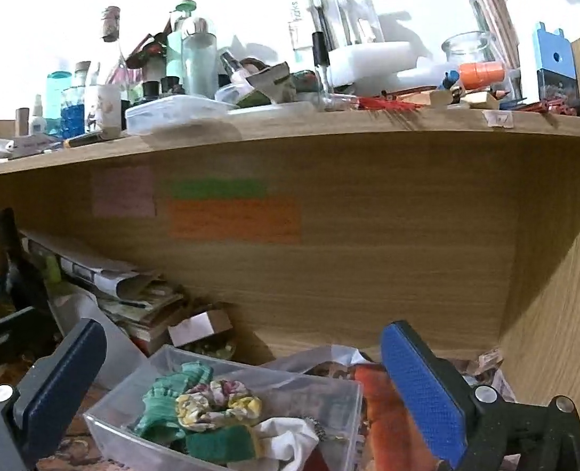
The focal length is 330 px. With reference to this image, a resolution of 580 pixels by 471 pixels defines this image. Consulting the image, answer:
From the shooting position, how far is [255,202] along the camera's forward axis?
0.461 meters

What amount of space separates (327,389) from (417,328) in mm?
178

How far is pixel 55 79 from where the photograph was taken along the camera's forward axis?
1.186ft

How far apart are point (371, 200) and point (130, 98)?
32.9cm

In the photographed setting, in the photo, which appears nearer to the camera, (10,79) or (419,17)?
(419,17)

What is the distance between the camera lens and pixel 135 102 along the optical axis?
316 millimetres

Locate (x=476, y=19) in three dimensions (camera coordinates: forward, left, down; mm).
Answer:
(299, -248, -266)

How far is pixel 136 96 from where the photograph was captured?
0.336m

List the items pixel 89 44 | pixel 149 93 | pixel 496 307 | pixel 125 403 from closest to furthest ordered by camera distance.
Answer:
pixel 125 403
pixel 149 93
pixel 496 307
pixel 89 44

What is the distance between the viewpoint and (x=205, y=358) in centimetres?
37.6

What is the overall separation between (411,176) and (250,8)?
34.0 centimetres

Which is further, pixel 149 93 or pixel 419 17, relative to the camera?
pixel 419 17

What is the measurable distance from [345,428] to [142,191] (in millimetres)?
465

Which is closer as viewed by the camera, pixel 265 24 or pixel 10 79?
pixel 265 24

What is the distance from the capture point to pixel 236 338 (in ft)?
1.684

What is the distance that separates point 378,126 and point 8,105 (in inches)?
34.26

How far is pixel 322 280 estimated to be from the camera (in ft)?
1.523

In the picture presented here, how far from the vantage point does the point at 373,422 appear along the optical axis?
0.358m

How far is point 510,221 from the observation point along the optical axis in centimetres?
38.1

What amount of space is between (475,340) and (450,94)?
0.387 m

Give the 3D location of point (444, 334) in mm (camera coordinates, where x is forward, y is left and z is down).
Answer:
(438, -236, 145)

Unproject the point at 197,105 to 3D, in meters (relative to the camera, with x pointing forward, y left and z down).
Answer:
(0.216, 0.064, -0.093)

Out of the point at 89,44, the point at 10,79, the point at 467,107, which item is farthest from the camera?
the point at 10,79
